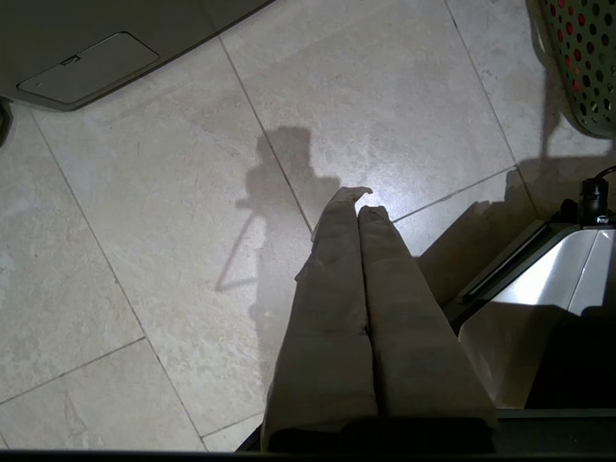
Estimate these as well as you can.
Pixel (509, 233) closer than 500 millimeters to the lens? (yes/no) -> No
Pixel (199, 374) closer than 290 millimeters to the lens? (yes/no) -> No
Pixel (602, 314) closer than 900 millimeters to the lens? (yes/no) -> Yes
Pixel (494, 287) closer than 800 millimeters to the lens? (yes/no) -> Yes
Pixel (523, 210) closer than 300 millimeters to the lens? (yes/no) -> No
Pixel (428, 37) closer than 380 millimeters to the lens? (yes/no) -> No
